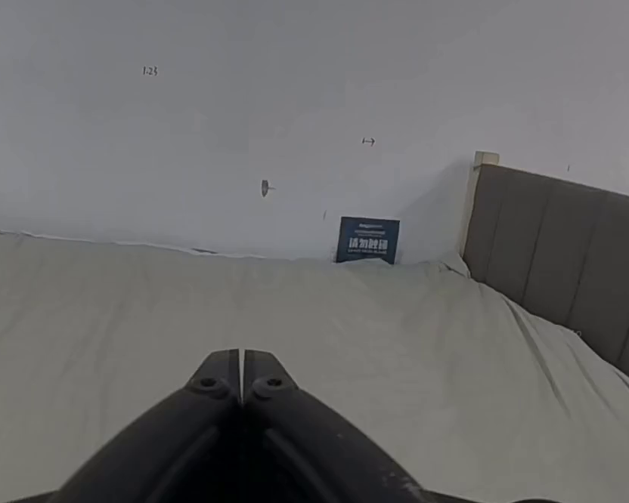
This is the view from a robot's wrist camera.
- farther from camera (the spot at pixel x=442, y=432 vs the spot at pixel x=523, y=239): spot at pixel x=523, y=239
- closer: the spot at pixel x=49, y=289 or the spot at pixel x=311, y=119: spot at pixel x=49, y=289
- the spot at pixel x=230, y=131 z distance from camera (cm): 109.3
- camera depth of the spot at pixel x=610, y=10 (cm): 119.0
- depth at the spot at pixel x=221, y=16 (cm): 99.4
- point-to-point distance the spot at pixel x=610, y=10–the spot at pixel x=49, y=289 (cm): 192.7
